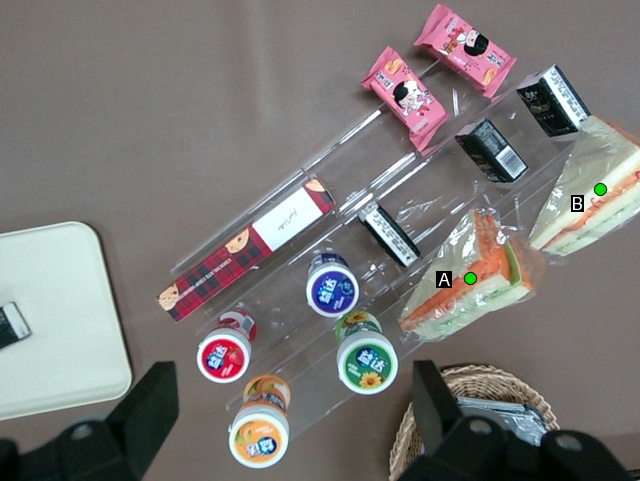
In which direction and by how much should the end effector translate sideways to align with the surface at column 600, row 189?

Right: 25.9 cm

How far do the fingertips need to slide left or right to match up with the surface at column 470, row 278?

Right: 13.9 cm

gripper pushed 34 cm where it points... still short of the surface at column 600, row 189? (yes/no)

No

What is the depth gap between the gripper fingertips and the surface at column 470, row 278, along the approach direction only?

21.2 cm

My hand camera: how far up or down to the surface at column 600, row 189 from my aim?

Up: 5.5 cm

